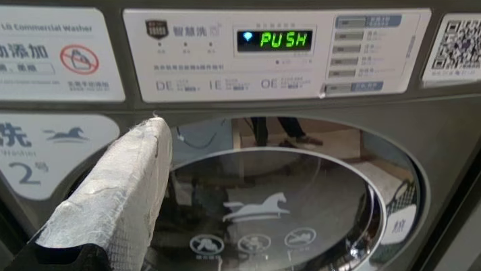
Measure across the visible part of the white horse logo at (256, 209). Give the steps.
True span ≈ 8.0 cm
Edges: (226, 215), (279, 205)
Apparent span = √((279 − 226)² + (215 − 205)²) = 54 px
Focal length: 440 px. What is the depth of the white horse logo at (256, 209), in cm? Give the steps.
Depth = focal length × true span ÷ apparent span = 440 × 8.0 ÷ 54 = 65.2 cm
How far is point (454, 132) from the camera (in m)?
0.58
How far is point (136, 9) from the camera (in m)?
0.38
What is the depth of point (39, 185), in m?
0.54
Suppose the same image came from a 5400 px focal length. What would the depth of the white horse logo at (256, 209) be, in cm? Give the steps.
Depth = focal length × true span ÷ apparent span = 5400 × 8.0 ÷ 54 = 800.0 cm
